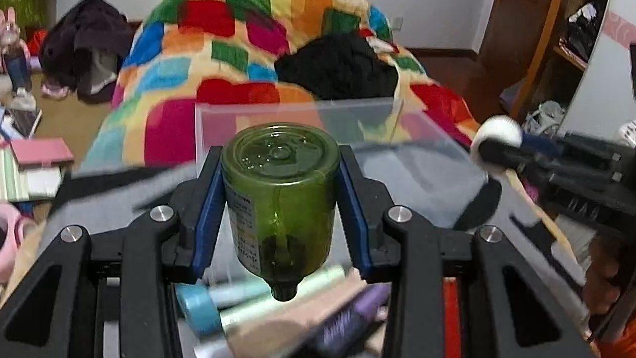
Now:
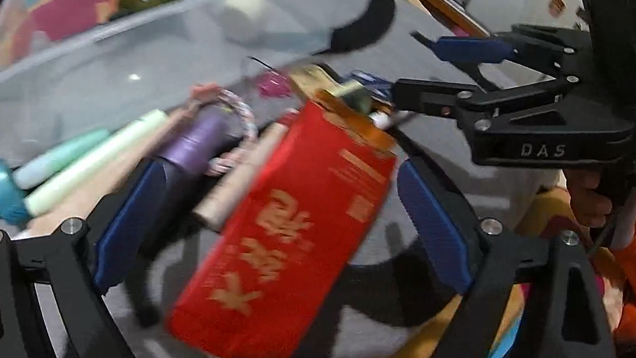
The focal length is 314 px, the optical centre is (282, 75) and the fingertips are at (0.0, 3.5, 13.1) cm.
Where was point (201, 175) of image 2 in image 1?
[371, 321]
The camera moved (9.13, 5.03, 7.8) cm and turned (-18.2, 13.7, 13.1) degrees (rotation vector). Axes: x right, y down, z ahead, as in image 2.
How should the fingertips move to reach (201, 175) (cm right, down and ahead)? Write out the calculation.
Same point in image 1: (371, 321)
Lens distortion: too large to triangulate
Depth ≈ 15.2 cm
Right of the camera ≈ -4.2 cm
Down from the camera ≈ 5.1 cm
From the fingertips = (right, down, depth) - fingertips = (-4.2, 5.1, 15.2) - (0.0, 3.5, 13.1) = (-4.2, 1.6, 2.1) cm
Between the fingers? no
